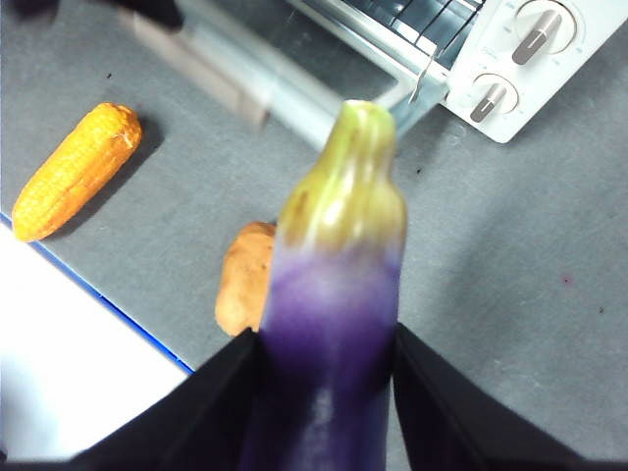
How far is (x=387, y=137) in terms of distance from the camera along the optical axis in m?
0.109

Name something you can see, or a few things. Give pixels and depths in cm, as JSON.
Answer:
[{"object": "table", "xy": [509, 256], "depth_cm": 38.9}, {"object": "eggplant", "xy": [334, 323], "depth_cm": 9.8}]

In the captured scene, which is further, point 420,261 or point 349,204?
point 420,261

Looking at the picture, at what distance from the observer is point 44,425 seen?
13.56 inches

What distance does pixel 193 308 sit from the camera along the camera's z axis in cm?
37.0

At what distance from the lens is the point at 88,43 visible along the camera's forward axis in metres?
0.427

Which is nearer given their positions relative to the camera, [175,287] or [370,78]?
[175,287]

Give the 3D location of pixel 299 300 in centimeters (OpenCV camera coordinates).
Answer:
(-0.5, 1.5, 10.1)

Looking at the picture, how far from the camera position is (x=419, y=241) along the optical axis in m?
0.390

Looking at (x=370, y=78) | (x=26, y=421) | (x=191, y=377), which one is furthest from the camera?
(x=370, y=78)

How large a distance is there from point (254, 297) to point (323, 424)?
8.99 inches

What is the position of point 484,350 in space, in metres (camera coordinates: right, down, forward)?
(0.135, 0.097, 0.369)

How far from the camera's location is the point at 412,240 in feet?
1.280

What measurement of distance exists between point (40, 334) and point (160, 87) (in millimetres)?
239

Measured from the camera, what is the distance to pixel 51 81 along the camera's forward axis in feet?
1.364

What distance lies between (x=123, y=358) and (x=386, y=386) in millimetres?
314

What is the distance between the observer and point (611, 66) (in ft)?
1.440

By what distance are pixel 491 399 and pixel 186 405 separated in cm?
5.5
